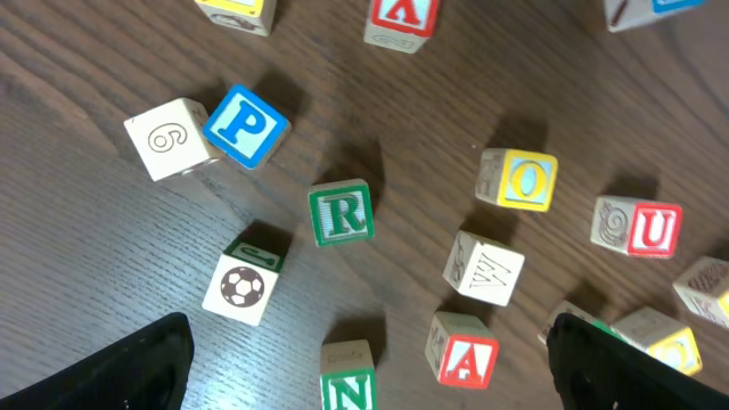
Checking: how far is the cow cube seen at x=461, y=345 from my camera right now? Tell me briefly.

20.2 centimeters from the camera.

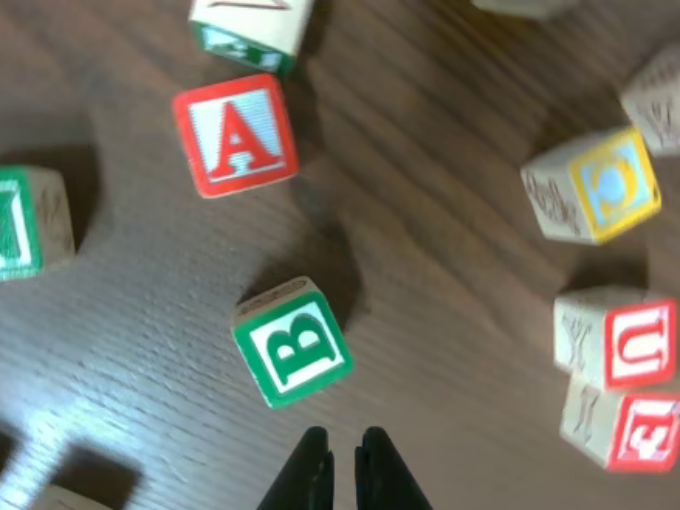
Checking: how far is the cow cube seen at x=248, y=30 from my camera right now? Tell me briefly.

13.9 centimeters from the camera.

